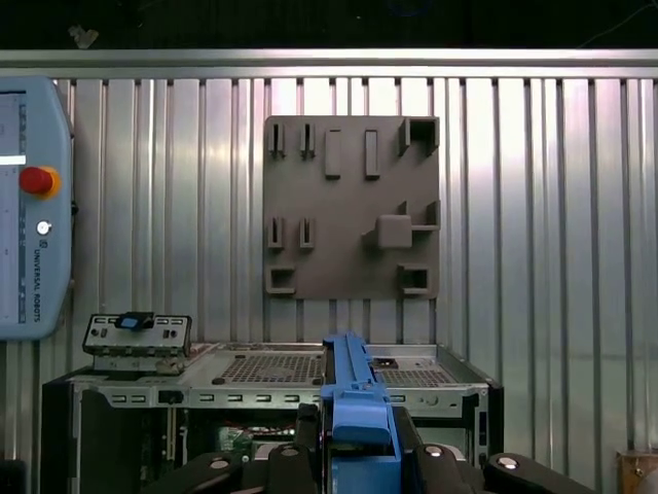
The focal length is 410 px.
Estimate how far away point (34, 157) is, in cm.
44.8
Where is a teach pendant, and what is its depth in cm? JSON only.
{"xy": [31, 206], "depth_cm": 44.4}
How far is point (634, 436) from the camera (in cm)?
48.7
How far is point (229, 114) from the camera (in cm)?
49.0
